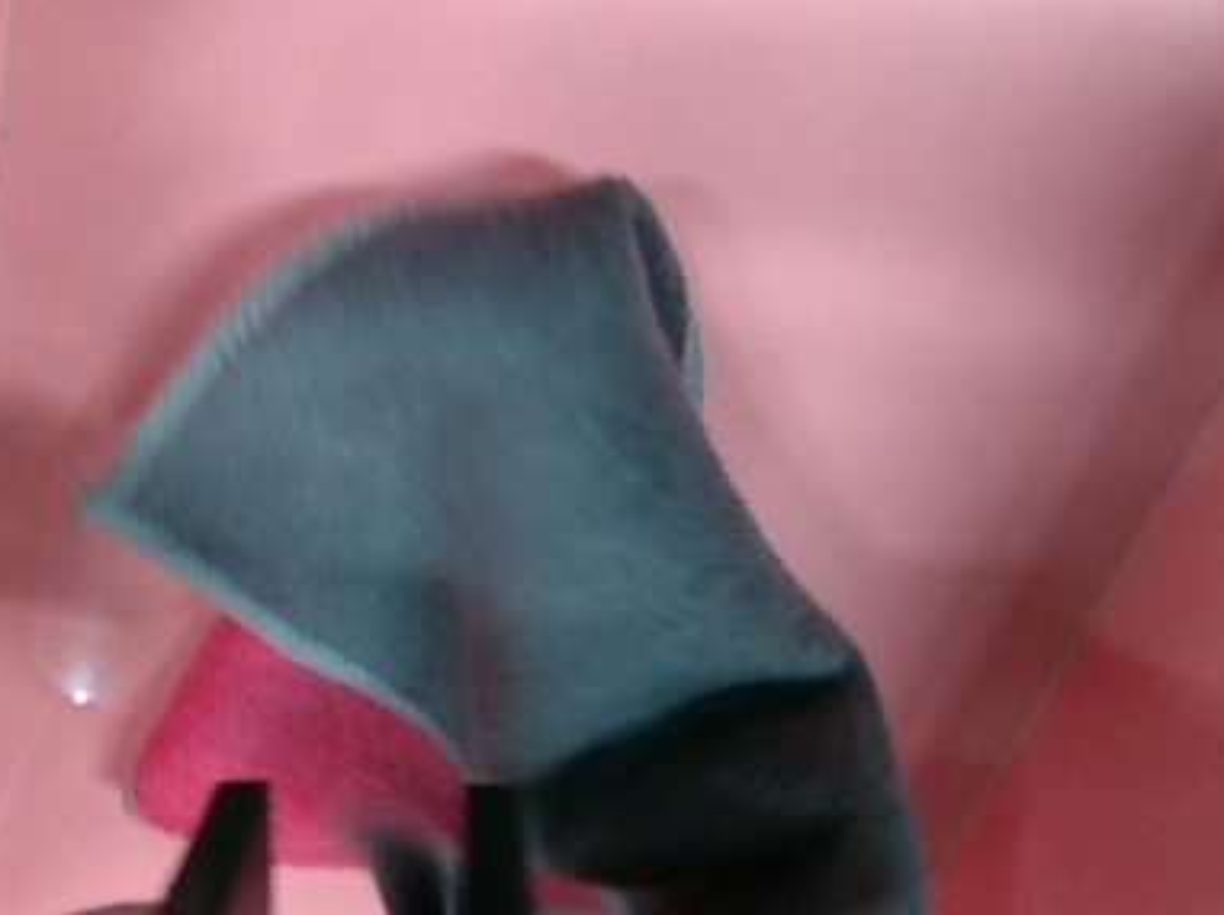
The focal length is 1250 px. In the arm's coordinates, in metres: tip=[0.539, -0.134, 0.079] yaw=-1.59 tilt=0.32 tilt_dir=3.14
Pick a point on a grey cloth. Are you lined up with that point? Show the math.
Grey cloth: at (435, 467)
Going straight down, the gripper lands at: (373, 844)
Error right in the image ≈ 0.009 m
Error up in the image ≈ 0.034 m
Image right, in the arm's axes = (cos(yaw), sin(yaw)) = (cos(-1.59), sin(-1.59)) = (-0.019, -1.000)
Image up, in the arm's axes = (-sin(yaw), cos(yaw)) = (1.000, -0.019)
Move = error right * image right + error up * image up = 0.009 * (-0.019, -1.000) + 0.034 * (1.000, -0.019) = (0.034, -0.010) m
New position = tip + move = (0.539, -0.134) + (0.034, -0.010) = (0.573, -0.144) m
Distance to move = sqrt(0.034^2 + (-0.010)^2) = 0.035 m
Lined up (within 0.02 m)? 0.035 >= 0.02, so no
